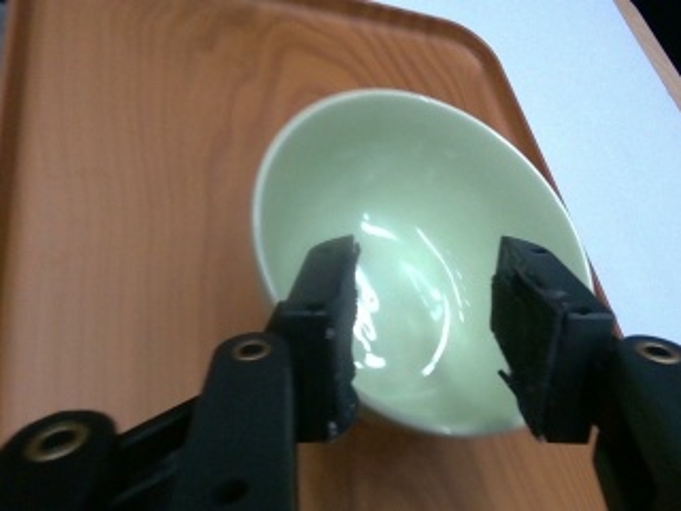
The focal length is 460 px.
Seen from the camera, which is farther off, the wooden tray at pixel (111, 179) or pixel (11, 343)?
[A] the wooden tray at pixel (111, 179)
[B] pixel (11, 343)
[A]
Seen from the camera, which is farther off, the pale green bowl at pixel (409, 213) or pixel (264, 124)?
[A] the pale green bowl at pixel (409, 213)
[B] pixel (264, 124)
[B]
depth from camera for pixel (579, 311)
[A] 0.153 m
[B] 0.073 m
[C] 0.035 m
[B]
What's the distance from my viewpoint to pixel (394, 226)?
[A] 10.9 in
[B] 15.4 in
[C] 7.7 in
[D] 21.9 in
[C]
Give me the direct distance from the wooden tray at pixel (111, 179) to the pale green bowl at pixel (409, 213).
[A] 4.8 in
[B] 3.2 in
[A]
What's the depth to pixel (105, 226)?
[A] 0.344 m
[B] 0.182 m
[B]
